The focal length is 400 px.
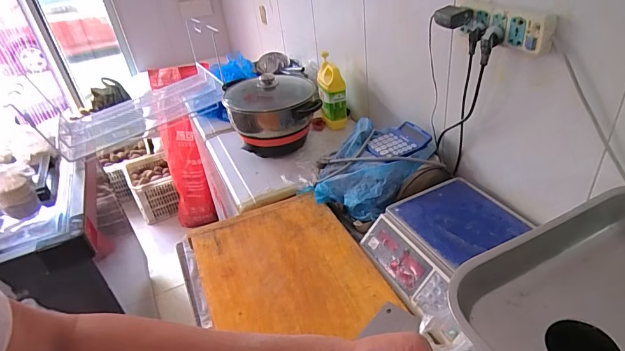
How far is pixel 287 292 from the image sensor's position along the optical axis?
0.841 m

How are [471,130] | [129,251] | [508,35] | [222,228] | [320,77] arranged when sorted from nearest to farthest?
[508,35] → [471,130] → [222,228] → [320,77] → [129,251]

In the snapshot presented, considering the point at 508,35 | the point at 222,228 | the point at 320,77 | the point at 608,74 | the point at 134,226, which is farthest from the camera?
the point at 134,226

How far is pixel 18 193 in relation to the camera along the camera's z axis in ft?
4.204

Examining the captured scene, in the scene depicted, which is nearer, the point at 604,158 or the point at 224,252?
the point at 604,158

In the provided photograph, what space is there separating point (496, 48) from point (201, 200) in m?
1.925

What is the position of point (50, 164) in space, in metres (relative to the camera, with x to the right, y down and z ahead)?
(-0.932, -0.039, 1.476)

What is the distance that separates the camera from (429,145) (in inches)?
40.33

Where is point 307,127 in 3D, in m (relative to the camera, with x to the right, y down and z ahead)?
(-0.015, -0.154, 1.284)

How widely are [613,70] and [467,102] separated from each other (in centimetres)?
30.1

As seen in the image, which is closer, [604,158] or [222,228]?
[604,158]

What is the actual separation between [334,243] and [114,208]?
5.982 feet

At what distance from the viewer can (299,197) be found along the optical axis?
1121mm

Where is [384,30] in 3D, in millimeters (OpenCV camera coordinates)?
(238, -479, 1303)

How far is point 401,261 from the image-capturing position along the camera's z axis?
0.861m

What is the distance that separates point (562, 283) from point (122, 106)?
1.854m

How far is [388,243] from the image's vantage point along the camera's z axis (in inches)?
35.10

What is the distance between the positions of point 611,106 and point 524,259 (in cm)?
41.5

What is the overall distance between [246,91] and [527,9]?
0.842 meters

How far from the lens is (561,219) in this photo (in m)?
0.398

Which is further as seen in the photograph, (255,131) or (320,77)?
(320,77)

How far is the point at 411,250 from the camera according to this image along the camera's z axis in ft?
2.777

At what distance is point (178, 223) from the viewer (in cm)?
251.0
